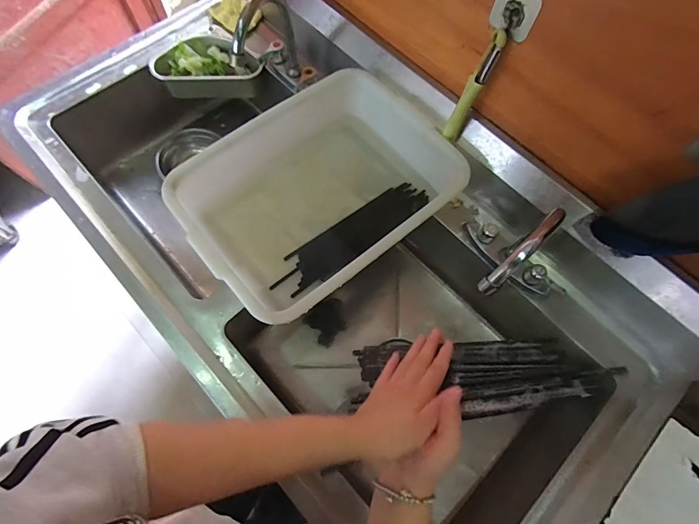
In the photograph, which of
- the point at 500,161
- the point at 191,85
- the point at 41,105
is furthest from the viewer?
the point at 191,85

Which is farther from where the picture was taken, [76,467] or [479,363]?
[479,363]

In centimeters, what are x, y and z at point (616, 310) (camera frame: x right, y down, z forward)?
(44.1, 8.1, 62.6)

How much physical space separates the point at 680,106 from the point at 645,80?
1.79 inches

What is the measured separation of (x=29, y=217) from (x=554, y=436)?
171.1 centimetres

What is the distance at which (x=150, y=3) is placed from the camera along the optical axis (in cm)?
142.2

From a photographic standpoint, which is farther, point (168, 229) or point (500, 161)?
point (168, 229)

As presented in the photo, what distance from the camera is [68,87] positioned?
0.713 meters

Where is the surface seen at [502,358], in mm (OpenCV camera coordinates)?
(158, 101, 393)

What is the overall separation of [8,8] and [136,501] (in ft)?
4.708

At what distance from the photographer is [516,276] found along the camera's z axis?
0.633 meters

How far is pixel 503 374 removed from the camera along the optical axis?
38.0 centimetres

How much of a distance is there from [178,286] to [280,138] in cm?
29.5

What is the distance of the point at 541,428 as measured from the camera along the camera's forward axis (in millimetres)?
636

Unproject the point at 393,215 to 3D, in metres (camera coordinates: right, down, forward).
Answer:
(0.077, -0.082, 0.665)

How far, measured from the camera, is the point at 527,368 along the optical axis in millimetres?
371

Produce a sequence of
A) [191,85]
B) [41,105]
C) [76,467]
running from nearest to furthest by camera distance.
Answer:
[76,467], [41,105], [191,85]

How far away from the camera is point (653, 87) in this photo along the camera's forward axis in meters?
0.417

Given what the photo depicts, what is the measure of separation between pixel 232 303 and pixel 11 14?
3.733 feet

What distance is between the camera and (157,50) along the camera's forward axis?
0.771 metres

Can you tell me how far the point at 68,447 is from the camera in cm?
26.5

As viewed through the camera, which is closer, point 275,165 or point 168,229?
point 275,165

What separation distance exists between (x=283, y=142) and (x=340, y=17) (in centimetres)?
26.1
